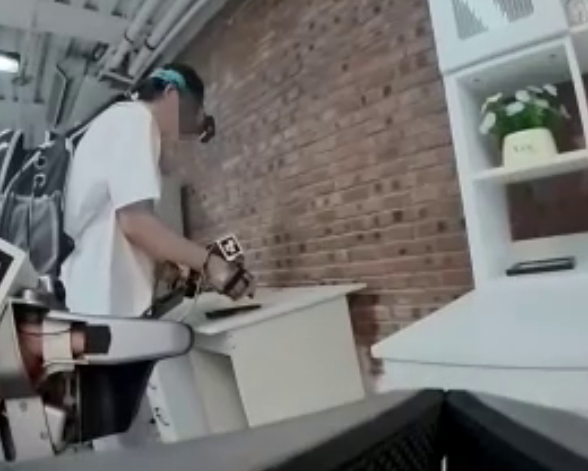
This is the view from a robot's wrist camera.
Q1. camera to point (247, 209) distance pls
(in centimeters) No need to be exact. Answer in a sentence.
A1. The estimated depth of point (247, 209) from the camera is 193 centimeters.

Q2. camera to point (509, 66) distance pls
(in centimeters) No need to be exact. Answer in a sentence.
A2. The estimated depth of point (509, 66) from the camera is 59 centimeters.

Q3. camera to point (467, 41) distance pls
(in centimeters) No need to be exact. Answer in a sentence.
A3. The estimated depth of point (467, 41) from the camera is 63 centimeters.

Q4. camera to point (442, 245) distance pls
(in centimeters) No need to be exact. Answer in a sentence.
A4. The estimated depth of point (442, 245) from the camera is 106 centimeters.

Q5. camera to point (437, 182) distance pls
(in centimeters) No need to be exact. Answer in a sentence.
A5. The estimated depth of point (437, 182) from the camera is 105 centimeters.

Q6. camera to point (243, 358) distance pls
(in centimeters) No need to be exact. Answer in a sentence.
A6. The estimated depth of point (243, 358) from the camera is 97 centimeters.

